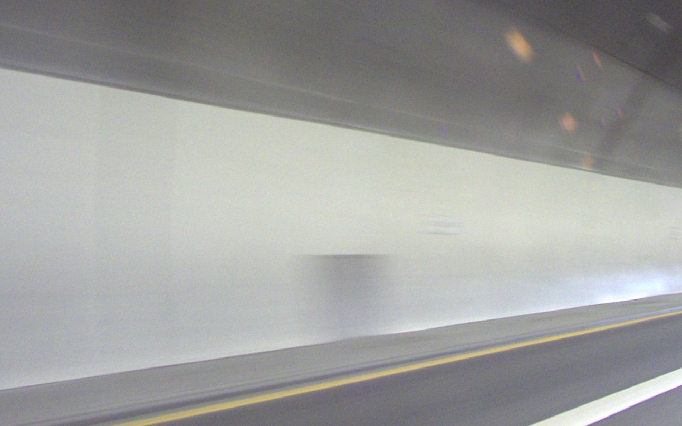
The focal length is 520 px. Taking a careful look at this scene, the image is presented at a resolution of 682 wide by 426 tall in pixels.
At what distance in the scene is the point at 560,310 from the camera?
411 inches

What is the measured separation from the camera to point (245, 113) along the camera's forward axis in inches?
266

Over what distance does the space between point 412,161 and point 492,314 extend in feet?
10.6

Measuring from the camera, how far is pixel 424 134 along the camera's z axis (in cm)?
845

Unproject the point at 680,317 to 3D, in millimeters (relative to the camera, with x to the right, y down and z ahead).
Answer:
(6746, 1982, 9806)

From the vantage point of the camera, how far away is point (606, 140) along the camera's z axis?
1140 centimetres

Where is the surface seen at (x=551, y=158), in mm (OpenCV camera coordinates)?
(4384, -1094, 10603)

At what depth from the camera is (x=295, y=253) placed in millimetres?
7397

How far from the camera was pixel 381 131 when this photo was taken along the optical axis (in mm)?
7990

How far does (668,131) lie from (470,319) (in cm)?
786

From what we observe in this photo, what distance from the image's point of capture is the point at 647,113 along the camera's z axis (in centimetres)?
1160

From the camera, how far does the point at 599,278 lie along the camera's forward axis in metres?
12.0

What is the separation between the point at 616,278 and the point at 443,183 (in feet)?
21.0

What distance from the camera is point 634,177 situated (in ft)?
41.7

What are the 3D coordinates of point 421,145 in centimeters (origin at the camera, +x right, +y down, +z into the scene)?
(132, -106, 852)
